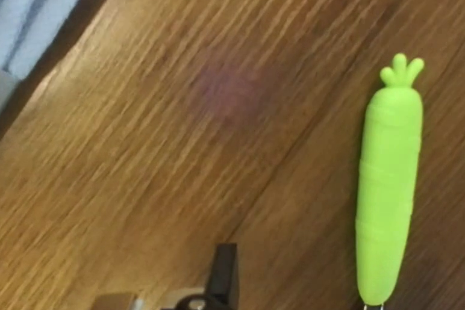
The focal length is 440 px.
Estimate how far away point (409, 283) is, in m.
0.195
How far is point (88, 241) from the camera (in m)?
0.167
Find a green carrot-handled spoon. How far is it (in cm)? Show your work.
Location: (385, 205)
Edges: (357, 205), (412, 212)
Apparent span = √((412 − 357)² + (212 − 205)²) = 55 px
True span ≈ 2.2 cm
Distance from the camera = focal length × true span / apparent span = 440 × 2.2 / 55 = 17.6 cm
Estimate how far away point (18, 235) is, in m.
0.162
